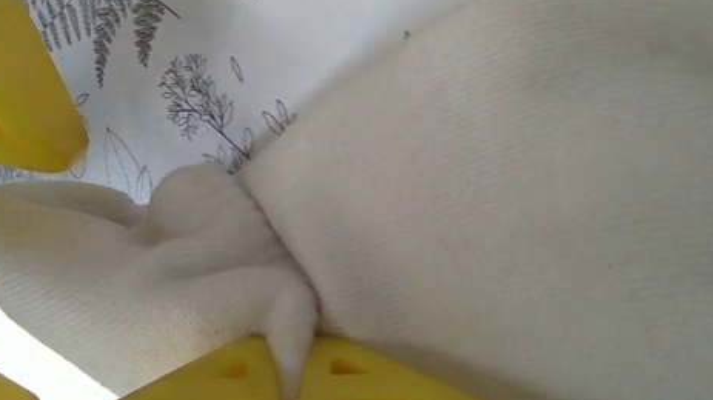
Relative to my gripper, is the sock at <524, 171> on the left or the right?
right
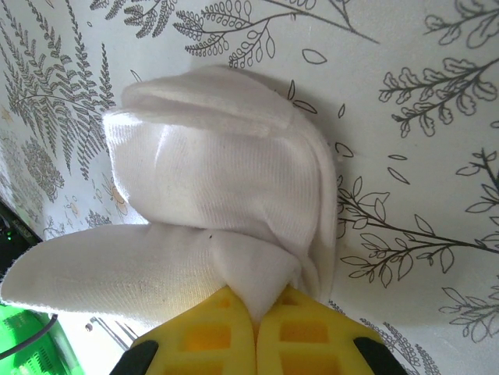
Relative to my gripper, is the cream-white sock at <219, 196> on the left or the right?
left
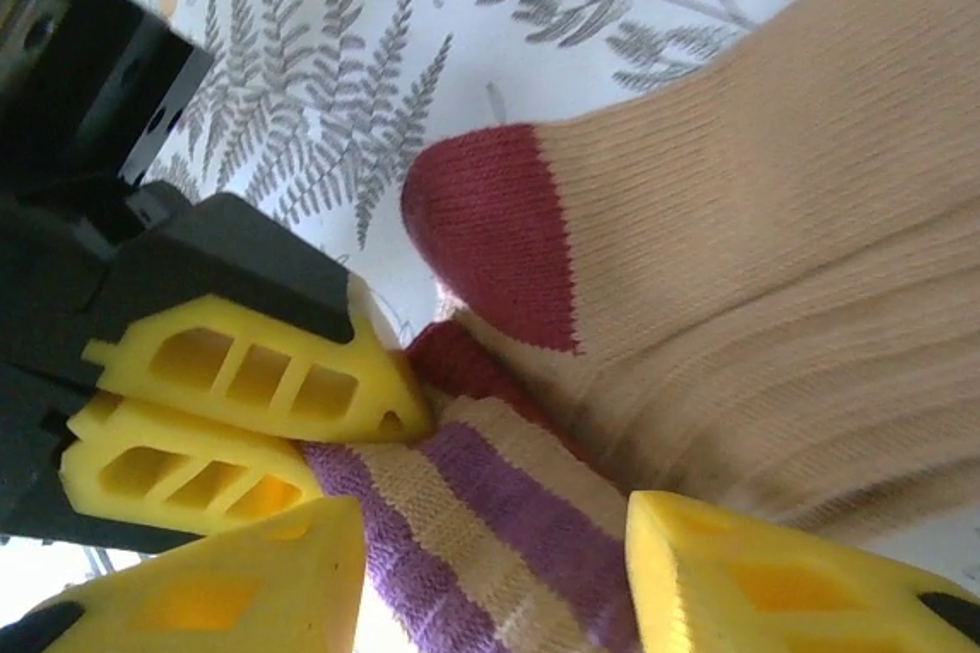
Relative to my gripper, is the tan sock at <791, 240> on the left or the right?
right
